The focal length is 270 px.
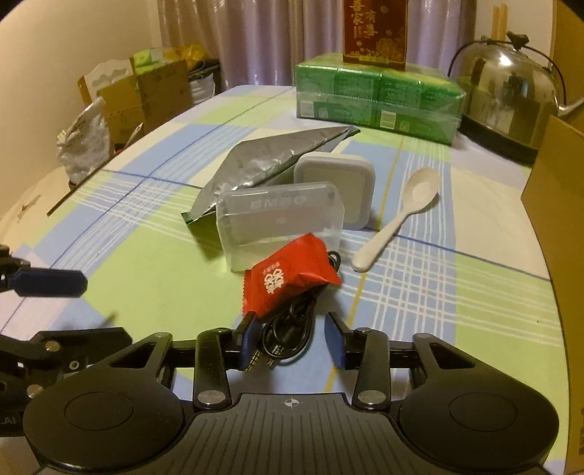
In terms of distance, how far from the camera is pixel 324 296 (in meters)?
0.181

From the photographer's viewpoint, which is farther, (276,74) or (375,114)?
(276,74)

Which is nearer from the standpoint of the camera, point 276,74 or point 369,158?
point 369,158

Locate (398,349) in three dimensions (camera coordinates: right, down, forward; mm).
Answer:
(39, 34, 88)

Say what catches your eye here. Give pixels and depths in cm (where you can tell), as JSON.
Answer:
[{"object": "silver foil pouch", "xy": [262, 160], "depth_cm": 21.3}, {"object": "white square box", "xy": [338, 186]}, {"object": "red snack packet", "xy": [288, 279], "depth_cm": 15.3}, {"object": "coiled black cable", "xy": [288, 328]}, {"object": "clear plastic case", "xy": [280, 219]}, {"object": "white spoon", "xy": [401, 216], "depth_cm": 23.1}]

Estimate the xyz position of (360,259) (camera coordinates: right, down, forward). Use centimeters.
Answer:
(5.1, 0.5, 19.7)

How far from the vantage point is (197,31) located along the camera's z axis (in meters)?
1.172

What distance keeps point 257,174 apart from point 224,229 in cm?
5.3

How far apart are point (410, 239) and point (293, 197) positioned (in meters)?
0.110

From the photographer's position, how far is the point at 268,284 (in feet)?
0.524

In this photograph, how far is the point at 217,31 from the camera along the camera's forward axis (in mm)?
1118

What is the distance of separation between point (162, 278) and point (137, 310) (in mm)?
33

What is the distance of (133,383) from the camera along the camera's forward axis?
0.179 feet

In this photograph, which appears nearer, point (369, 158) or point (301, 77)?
point (369, 158)

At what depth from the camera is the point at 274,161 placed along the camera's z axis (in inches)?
8.36

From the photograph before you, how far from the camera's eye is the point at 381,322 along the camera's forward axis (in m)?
0.165

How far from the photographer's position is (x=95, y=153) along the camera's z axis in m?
0.812

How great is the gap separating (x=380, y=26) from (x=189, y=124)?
36.2 centimetres
